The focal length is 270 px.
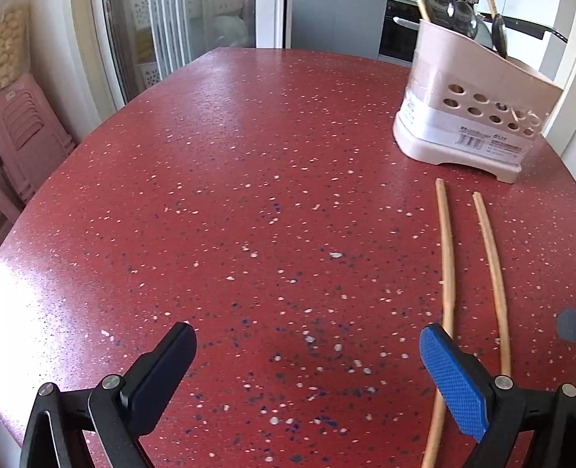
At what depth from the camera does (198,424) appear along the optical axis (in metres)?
0.101

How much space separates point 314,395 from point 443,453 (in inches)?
3.07

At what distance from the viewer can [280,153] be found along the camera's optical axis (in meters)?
0.225

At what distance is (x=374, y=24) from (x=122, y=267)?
1918mm

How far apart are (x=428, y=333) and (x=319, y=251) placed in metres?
0.085

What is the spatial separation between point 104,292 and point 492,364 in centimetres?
24.8

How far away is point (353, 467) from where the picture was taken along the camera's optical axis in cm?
8.7

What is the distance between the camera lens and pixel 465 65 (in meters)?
0.141

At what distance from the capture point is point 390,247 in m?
0.164

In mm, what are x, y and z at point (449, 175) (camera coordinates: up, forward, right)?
(56, 213, 147)

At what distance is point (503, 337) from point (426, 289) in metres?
0.063

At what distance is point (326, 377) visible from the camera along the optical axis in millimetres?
117

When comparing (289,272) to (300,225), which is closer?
(289,272)

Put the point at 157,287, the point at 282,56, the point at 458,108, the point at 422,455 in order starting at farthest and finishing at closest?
the point at 282,56 > the point at 458,108 > the point at 157,287 > the point at 422,455

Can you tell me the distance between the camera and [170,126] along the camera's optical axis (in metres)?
0.269

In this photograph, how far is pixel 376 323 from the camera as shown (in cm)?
13.3

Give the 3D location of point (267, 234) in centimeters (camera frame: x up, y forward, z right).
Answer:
(0.0, 17.2, -1.3)

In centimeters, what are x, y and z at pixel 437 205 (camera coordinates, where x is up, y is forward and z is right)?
(2.4, 18.8, 11.7)

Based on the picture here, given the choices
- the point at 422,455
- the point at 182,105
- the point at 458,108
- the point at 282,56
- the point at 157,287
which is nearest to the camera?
the point at 422,455

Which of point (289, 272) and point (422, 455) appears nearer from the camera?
point (422, 455)

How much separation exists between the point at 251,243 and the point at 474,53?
21.6cm

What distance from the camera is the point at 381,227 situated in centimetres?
17.5

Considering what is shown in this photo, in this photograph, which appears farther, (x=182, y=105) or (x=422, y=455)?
(x=182, y=105)
